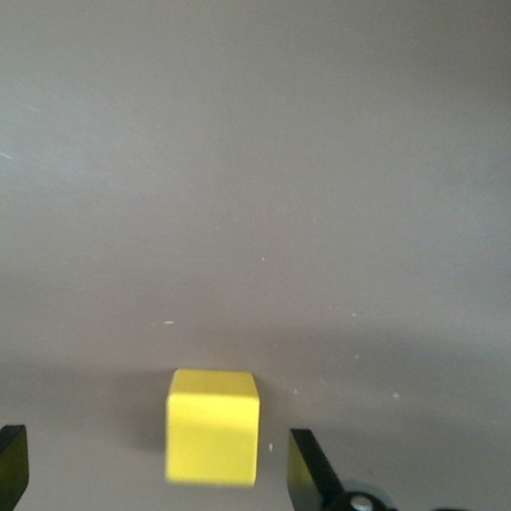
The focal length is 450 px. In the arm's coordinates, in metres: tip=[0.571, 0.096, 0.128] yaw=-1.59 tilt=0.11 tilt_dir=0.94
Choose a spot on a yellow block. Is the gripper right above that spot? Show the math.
Yellow block: at (213, 408)
Spot straight below the gripper: (189, 358)
Gap right in the image: about 0.015 m
Gap up in the image: about -0.017 m
Image right, in the arm's axes = (cos(yaw), sin(yaw)) = (cos(-1.59), sin(-1.59)) = (-0.019, -1.000)
Image up, in the arm's axes = (-sin(yaw), cos(yaw)) = (1.000, -0.019)
Move = gap right * image right + gap up * image up = 0.015 * (-0.019, -1.000) + (-0.017) * (1.000, -0.019) = (-0.017, -0.015) m
Target = tip + move = (0.571, 0.096) + (-0.017, -0.015) = (0.554, 0.081) m
Distance to move = sqrt((-0.017)^2 + (-0.015)^2) = 0.023 m
Lined up (within 0.02 m)? 0.023 >= 0.02, so no
